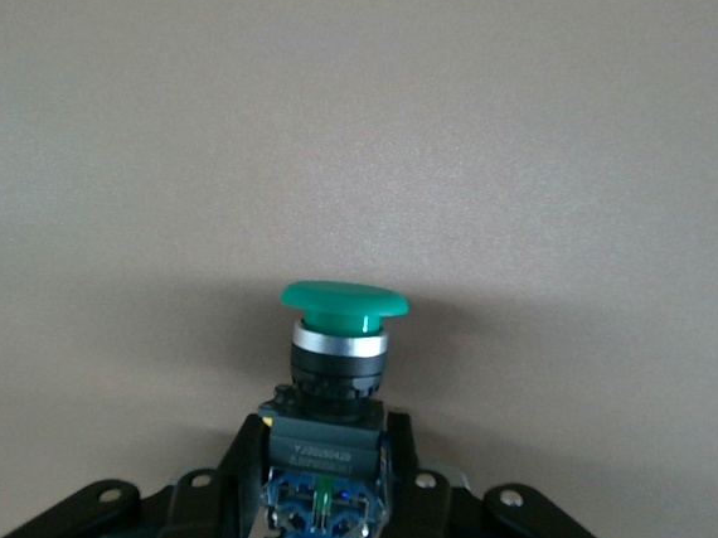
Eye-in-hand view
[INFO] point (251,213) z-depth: 17.1 cm.
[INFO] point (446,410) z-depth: 16.5 cm.
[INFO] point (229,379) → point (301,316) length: 3.4 cm.
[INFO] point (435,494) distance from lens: 11.1 cm.
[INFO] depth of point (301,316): 17.0 cm.
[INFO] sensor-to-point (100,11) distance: 17.7 cm.
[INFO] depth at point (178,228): 17.4 cm.
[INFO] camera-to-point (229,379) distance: 17.2 cm.
